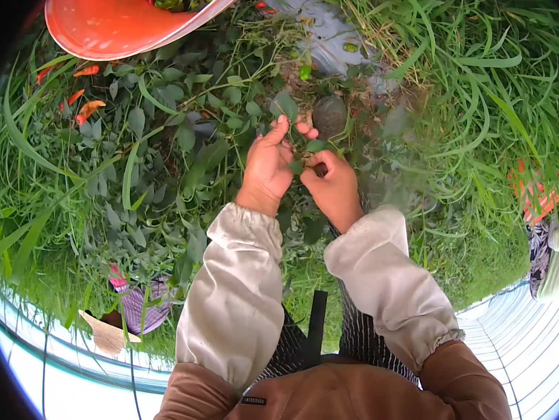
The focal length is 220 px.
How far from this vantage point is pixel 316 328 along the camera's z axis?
1.269ft

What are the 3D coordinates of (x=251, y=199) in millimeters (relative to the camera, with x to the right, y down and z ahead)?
(-39, -15, 298)

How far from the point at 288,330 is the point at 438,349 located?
1.111ft

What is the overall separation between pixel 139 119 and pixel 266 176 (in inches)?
9.22

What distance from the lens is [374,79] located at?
448mm

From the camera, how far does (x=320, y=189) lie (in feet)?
1.009

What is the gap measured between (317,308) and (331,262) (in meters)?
0.156

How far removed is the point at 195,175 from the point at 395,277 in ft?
1.062

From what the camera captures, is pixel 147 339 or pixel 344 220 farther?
pixel 147 339

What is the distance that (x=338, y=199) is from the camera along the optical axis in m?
0.298

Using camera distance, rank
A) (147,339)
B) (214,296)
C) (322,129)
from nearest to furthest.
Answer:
1. (214,296)
2. (322,129)
3. (147,339)

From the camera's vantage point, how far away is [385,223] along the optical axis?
261 millimetres

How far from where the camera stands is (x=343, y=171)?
0.304 meters

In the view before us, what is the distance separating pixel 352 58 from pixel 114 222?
0.650 meters

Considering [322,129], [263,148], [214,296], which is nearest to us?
[214,296]

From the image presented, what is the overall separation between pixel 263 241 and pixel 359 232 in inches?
5.13

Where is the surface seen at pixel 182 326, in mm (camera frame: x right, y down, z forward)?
(-130, 150, 232)

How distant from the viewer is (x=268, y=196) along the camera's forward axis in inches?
12.06

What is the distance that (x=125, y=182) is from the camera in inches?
8.67

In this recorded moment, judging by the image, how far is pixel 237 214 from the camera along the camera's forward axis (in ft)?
0.963

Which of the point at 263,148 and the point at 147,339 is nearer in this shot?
the point at 263,148

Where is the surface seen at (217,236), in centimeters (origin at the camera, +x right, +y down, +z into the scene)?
(-8.3, 3.6, 27.9)
